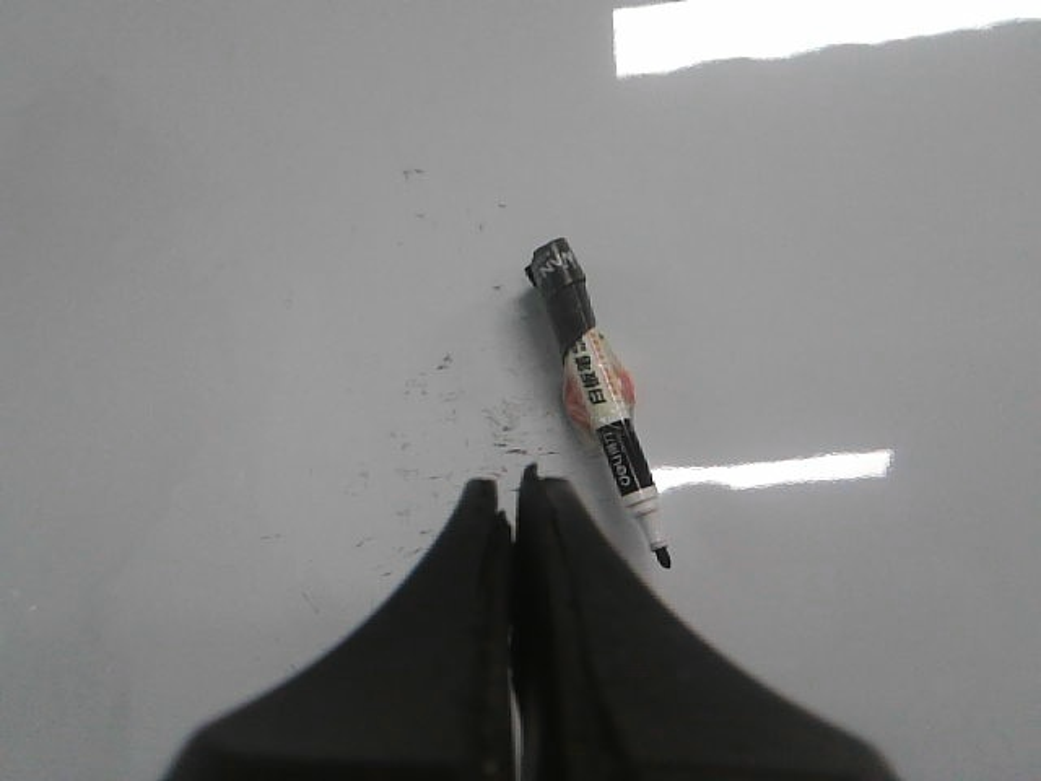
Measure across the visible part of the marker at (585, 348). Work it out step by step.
Physical span ≈ 11.6 cm
Edges: (554, 242), (635, 518)
Span in pixels = √((635 - 554)² + (518 - 242)²) = 288 px
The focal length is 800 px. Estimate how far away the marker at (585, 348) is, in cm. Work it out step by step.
Distance from the camera = focal length · physical span / span in pixels = 800 · 11.6 / 288 = 32.2 cm
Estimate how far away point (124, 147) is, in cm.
38.0
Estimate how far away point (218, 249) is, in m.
0.37
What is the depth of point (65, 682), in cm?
32.9
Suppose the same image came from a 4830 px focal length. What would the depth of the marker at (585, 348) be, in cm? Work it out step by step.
Distance from the camera = focal length · physical span / span in pixels = 4830 · 11.6 / 288 = 194.5 cm
